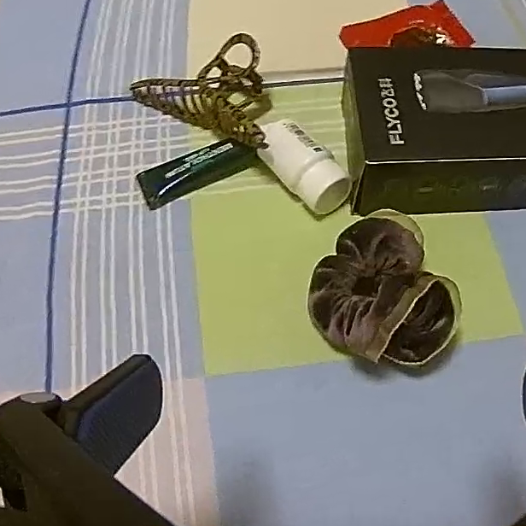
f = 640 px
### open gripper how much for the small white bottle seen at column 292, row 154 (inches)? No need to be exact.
Looks like 1 in.

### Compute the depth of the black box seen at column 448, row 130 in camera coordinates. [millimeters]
The black box seen at column 448, row 130 sits about 296 mm away.

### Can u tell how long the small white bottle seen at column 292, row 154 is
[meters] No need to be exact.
Best guess, 0.06 m.

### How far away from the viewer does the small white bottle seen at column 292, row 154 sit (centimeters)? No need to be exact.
Somewhere near 31 cm.

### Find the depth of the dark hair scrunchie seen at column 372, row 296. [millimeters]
249 mm from the camera.

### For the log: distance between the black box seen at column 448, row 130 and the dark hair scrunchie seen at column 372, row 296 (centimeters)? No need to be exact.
Best guess: 9 cm.

